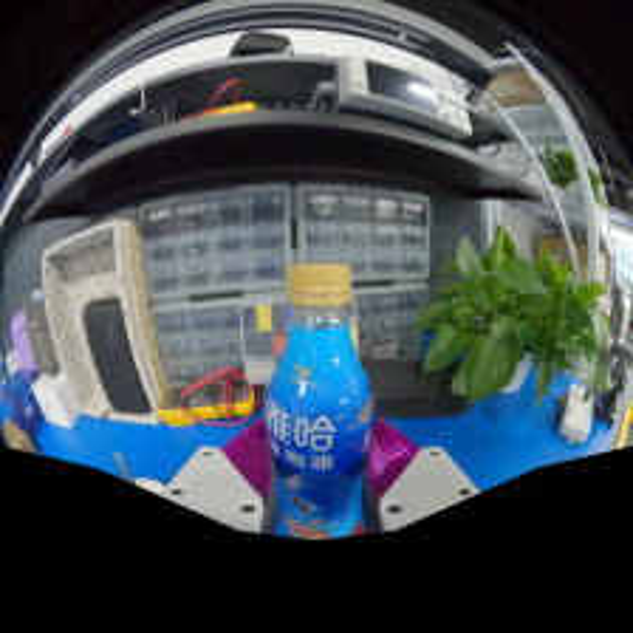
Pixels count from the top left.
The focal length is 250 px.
Estimate the camera's range to the leafy green potted plant at pixel (510, 306). 32.3 cm
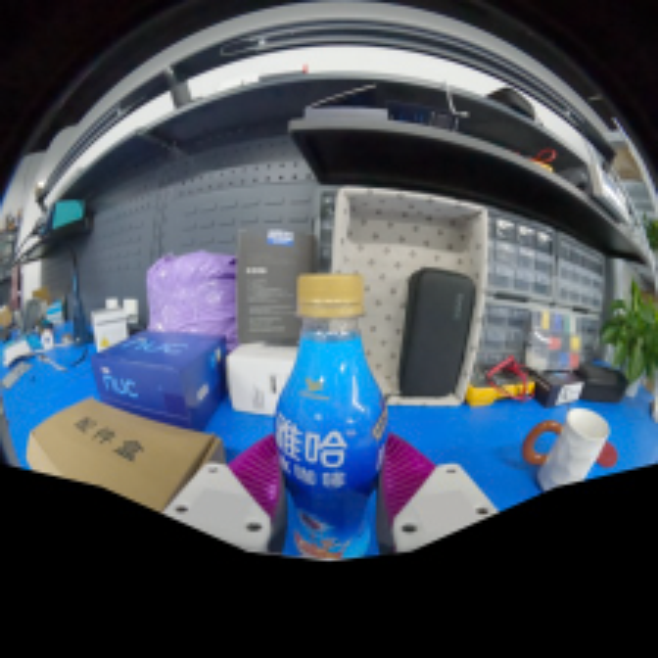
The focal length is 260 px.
Estimate the camera's range to pixel (280, 324). 43.7 cm
